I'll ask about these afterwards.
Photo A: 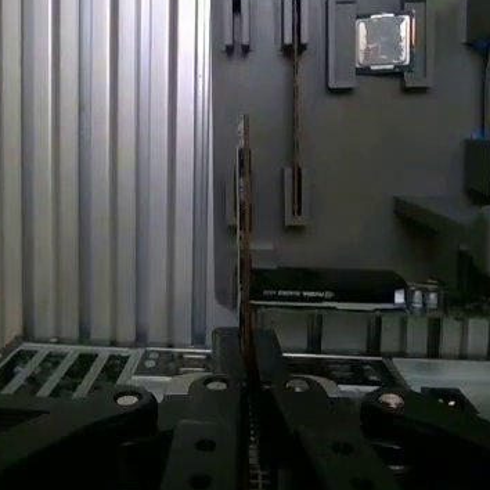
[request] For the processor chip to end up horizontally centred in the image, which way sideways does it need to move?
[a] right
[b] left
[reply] b
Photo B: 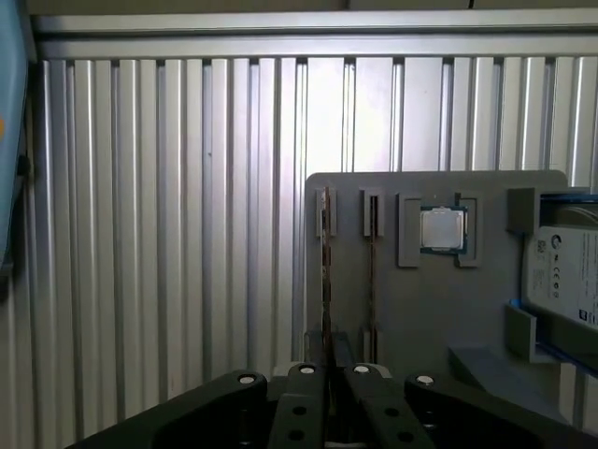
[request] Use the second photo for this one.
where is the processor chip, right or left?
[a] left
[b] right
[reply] b
